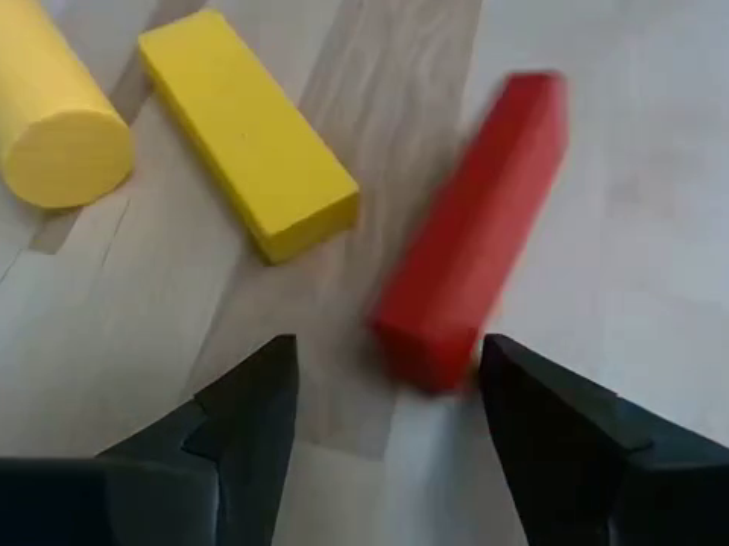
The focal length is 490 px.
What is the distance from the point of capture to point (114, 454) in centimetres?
5.9

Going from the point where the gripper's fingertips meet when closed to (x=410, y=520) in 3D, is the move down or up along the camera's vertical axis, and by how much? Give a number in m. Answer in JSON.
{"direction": "down", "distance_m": 0.031}

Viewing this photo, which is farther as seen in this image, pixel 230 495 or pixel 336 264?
pixel 336 264

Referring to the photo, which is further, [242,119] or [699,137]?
[699,137]

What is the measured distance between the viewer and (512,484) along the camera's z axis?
0.09m

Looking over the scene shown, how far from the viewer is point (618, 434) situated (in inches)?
2.60

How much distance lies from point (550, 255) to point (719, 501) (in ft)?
0.28

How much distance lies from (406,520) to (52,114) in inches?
4.43

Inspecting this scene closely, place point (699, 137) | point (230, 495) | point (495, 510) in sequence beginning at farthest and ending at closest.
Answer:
point (699, 137)
point (495, 510)
point (230, 495)

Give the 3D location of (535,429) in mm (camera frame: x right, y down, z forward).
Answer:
(28, 26, 82)

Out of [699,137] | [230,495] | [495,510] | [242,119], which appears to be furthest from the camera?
[699,137]

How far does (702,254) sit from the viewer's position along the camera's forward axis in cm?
13.1

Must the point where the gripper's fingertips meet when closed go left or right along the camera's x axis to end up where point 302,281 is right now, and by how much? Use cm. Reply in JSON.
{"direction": "left", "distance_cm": 2.0}

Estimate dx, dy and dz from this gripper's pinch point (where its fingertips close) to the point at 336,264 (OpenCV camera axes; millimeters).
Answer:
(-12, -21, 13)

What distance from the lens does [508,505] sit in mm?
101

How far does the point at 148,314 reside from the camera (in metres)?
0.11

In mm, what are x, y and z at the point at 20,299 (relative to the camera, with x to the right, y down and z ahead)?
(-82, 6, 113)

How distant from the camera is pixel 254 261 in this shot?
0.12m

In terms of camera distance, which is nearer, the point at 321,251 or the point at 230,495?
the point at 230,495

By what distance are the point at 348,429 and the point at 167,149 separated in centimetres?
9.0

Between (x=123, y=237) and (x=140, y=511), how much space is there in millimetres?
96

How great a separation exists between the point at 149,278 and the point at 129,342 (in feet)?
0.05

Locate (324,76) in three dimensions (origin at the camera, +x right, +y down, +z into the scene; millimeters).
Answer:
(-12, -60, 150)

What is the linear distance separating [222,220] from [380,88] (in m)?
0.06

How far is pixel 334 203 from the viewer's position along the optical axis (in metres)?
0.11

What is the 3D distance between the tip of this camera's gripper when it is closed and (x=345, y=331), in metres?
0.01

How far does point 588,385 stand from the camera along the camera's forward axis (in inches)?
3.23
